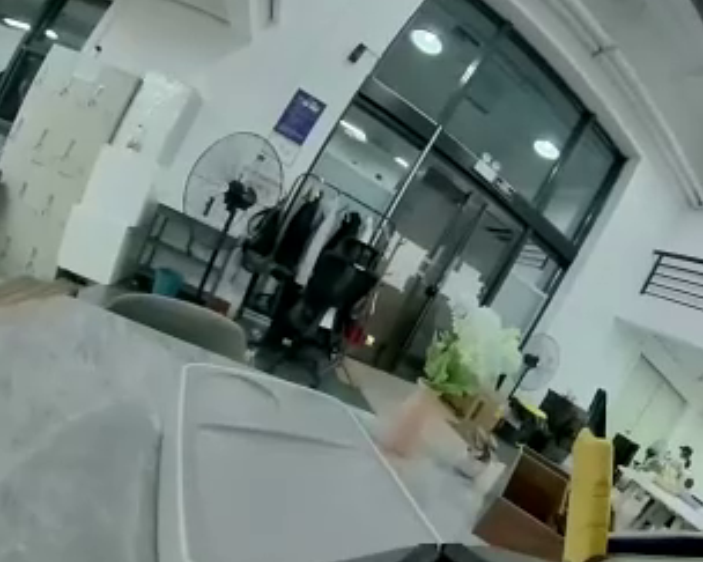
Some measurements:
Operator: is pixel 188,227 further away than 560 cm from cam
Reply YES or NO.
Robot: NO
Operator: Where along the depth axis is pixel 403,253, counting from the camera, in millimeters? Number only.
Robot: 3944
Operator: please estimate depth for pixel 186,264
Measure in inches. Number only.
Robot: 126.6
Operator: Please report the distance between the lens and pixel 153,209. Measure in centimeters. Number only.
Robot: 297.8
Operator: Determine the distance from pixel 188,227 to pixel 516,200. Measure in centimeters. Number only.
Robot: 354.6
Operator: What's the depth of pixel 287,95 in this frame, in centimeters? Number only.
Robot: 324.5
